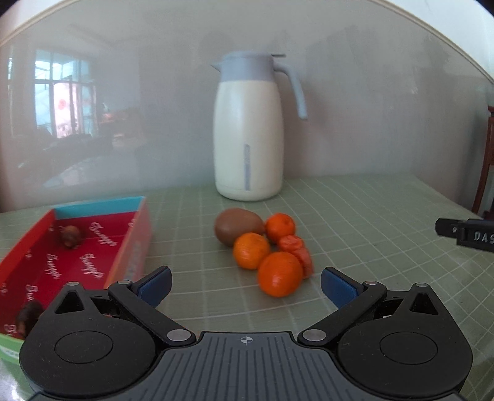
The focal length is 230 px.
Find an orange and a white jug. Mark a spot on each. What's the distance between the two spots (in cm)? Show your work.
Orange: pixel (280, 273), depth ≈ 19.1 cm
White jug: pixel (247, 128), depth ≈ 35.3 cm
Difference in the image plane ≈ 18.8 cm
Depth difference = 35.3 - 19.1 = 16.2 cm
Distance = √(difference in the image plane² + depth difference²) = √(18.8² + 16.2²) = 24.8 cm
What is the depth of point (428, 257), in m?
0.238
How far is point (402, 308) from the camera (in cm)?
6.6
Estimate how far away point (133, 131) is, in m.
0.436
